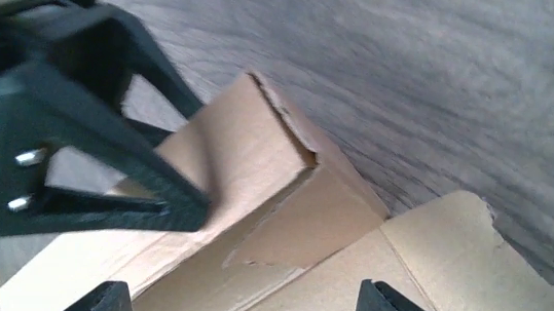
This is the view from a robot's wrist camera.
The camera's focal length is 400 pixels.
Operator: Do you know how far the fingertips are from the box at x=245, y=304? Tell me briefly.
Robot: 140 mm, roughly.
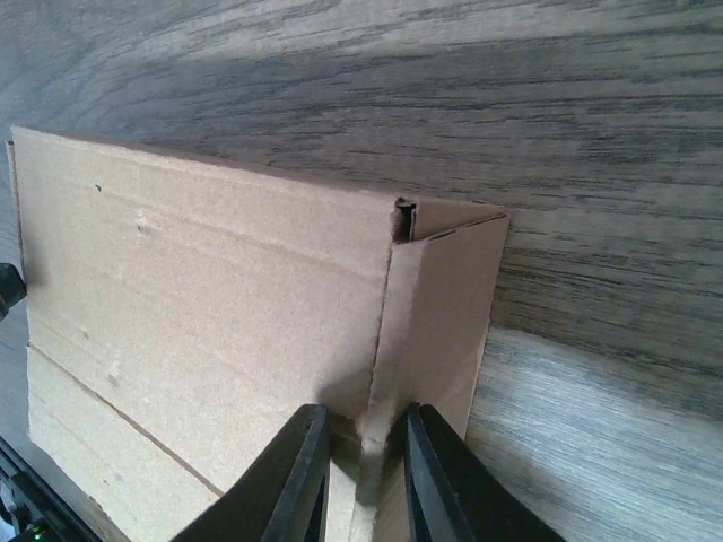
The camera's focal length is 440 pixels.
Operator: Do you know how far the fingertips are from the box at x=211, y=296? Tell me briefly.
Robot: 49 mm, roughly.
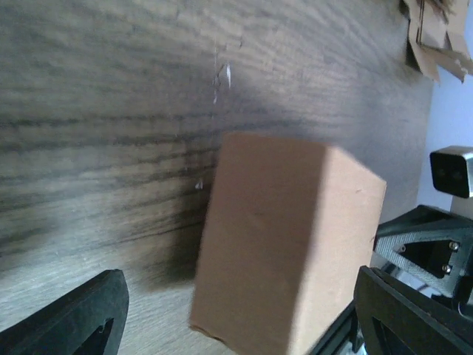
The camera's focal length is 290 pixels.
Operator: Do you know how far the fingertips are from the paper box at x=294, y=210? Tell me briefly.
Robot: 31 mm, roughly.
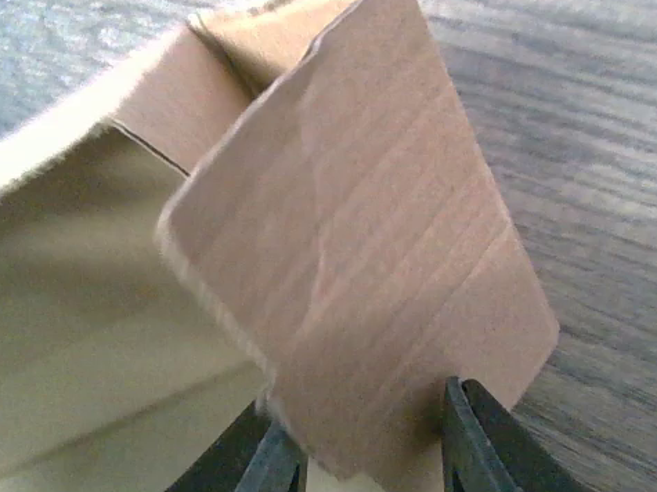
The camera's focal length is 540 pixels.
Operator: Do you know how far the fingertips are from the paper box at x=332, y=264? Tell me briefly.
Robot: 31 mm, roughly.
